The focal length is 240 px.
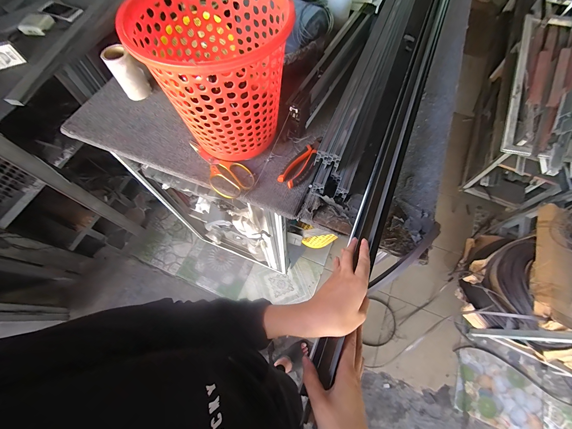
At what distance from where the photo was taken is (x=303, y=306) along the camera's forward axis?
13.33 inches

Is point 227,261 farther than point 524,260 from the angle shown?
Yes

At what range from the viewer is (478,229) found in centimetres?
154.3

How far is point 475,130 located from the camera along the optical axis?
1788mm

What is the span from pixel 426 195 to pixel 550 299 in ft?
2.880

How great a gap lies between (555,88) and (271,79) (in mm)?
1630

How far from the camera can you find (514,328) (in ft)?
3.378

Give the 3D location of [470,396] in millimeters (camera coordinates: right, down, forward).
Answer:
(954, 943, 1246)

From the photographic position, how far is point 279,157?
54.7 centimetres

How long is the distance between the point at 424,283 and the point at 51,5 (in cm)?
210.1

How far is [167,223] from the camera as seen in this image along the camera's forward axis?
1.530 m

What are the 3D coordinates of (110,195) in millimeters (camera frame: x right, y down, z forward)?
(-1042, -113, 1432)

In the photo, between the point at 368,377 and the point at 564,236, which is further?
the point at 368,377

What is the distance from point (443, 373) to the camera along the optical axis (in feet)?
4.148

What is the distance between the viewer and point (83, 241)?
1.337m

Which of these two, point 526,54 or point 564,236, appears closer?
point 564,236

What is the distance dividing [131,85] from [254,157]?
0.365m

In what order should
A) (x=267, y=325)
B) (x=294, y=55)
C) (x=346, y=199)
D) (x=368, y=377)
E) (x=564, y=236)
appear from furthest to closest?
(x=368, y=377) > (x=564, y=236) > (x=294, y=55) > (x=346, y=199) > (x=267, y=325)

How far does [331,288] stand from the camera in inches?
13.37

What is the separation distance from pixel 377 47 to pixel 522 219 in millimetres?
1297

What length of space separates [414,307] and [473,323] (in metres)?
0.266

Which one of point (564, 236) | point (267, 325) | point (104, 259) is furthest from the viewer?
point (104, 259)

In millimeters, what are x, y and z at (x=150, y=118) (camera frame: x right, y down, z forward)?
(-330, -234, 586)
